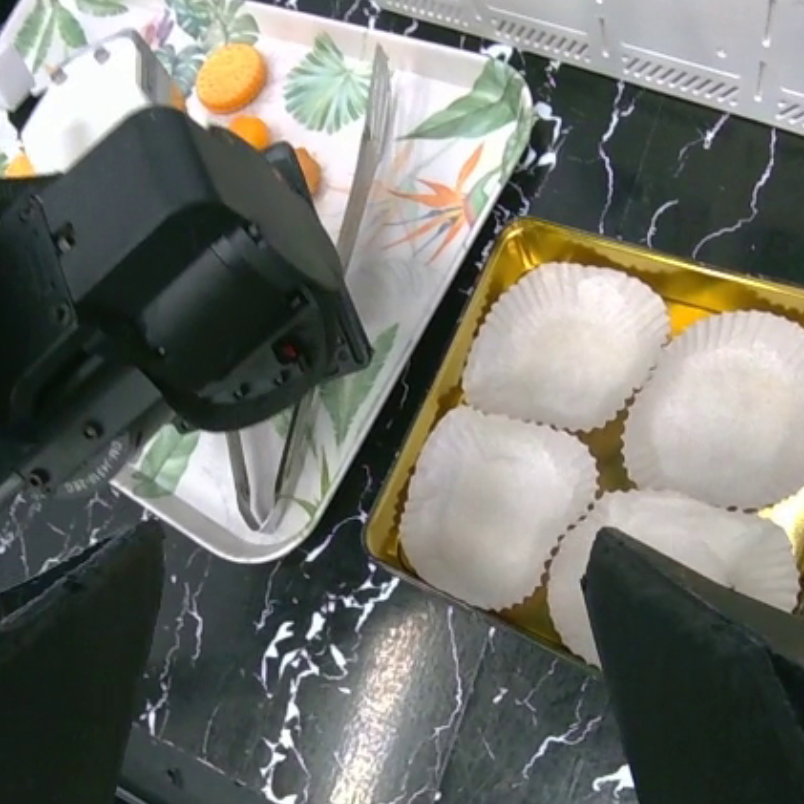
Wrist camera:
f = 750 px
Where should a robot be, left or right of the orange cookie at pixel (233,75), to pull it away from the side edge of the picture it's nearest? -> Right
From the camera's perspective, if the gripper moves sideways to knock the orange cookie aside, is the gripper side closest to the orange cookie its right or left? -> Left
